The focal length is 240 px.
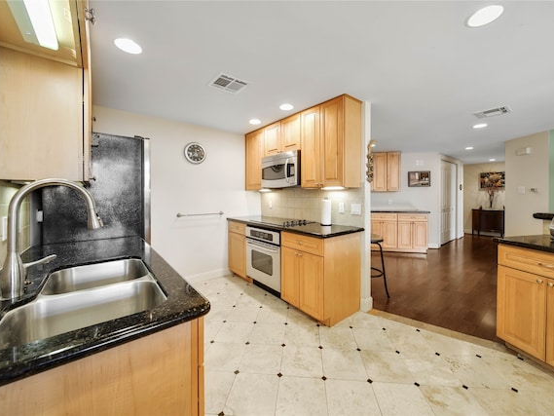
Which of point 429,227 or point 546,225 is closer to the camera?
point 546,225

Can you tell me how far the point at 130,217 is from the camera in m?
2.38

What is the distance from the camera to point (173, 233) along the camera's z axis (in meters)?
3.26

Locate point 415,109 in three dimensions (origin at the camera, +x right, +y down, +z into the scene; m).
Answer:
(1.68, -1.19, 2.79)

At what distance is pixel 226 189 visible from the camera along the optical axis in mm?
3737

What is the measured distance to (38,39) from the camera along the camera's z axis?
3.52 feet

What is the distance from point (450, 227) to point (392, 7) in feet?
21.9

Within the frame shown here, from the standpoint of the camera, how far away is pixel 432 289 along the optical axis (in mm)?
3077

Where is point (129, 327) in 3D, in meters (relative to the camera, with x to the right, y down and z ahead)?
(-0.43, 0.35, 0.70)

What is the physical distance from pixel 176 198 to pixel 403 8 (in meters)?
3.03

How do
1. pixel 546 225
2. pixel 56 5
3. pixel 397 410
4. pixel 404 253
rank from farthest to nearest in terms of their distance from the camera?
1. pixel 404 253
2. pixel 546 225
3. pixel 397 410
4. pixel 56 5

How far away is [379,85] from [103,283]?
2.64 m

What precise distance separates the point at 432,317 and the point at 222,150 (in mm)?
3434

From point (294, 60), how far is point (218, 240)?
2.67 m

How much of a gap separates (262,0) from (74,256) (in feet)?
6.12

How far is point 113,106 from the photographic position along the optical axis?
2790 mm

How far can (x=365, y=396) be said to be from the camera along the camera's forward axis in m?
1.47

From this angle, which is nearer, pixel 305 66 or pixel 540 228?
pixel 305 66

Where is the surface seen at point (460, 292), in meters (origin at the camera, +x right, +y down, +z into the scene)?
(2.39, 1.10, 2.97)

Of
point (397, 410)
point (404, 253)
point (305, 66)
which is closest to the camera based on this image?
point (397, 410)

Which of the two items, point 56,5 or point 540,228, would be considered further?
point 540,228

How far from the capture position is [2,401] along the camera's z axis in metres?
0.56

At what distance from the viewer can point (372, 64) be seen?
1832mm
